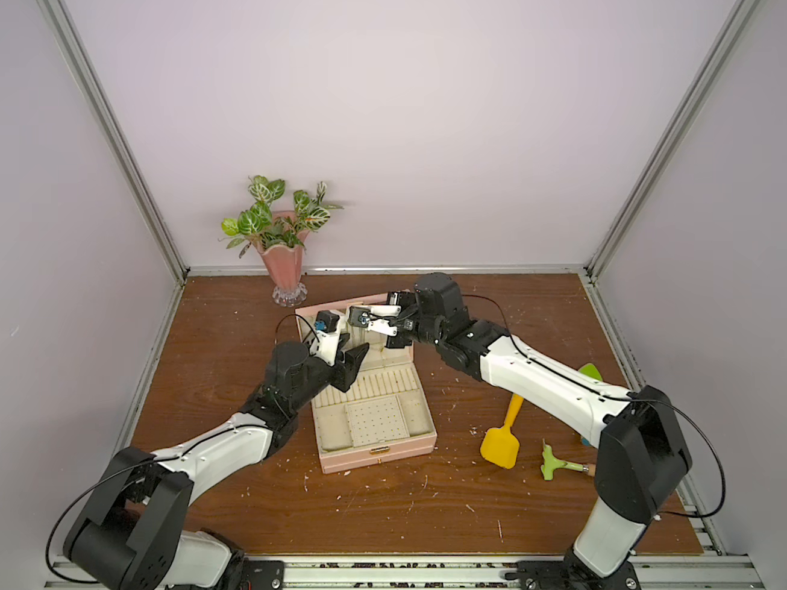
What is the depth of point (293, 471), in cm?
88.4
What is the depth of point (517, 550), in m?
0.789
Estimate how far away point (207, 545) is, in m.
0.600
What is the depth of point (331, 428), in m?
0.888
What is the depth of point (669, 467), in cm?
48.2
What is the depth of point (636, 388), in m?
1.026
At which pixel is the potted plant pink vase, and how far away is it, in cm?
(279, 237), 103.4 cm
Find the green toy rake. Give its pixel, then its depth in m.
(547, 470), 0.865 m
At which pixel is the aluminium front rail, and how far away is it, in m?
(323, 583), 0.769 m
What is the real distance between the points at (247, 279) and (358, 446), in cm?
61.1
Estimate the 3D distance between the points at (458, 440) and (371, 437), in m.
0.203
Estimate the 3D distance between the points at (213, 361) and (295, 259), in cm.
31.7
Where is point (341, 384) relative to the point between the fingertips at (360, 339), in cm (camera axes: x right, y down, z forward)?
-3.3, 7.4, -7.1
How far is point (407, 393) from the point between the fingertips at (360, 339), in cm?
16.8
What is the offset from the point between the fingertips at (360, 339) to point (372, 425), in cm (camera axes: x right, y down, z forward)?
2.4, 17.0, 2.0
